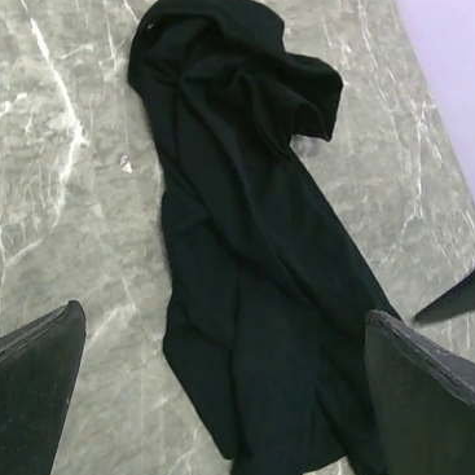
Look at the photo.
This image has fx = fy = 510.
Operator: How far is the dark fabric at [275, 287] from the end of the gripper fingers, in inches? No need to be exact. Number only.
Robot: 11
